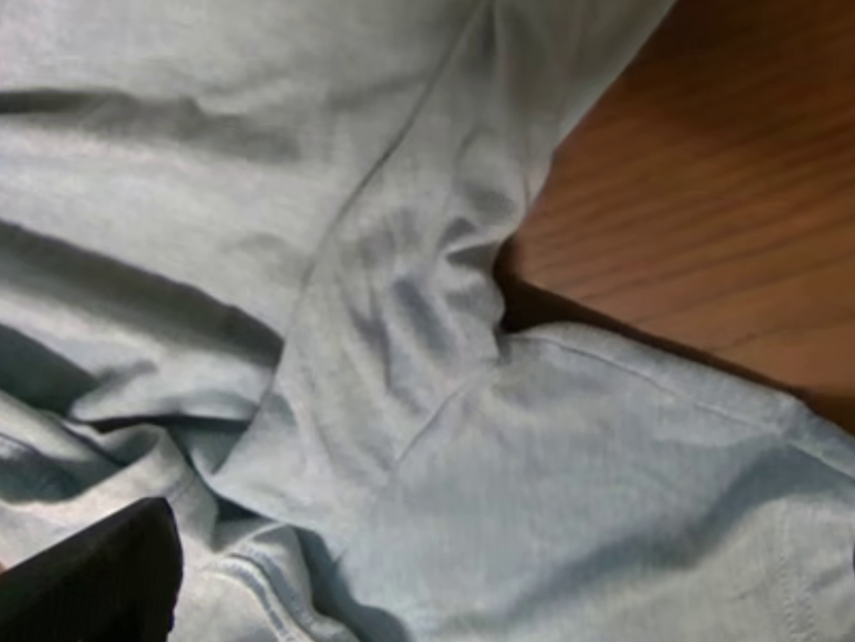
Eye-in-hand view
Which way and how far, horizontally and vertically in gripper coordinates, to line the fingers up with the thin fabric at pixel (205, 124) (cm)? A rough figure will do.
9 cm to the left / 4 cm up
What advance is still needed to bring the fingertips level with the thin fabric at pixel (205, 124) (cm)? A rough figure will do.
12 cm
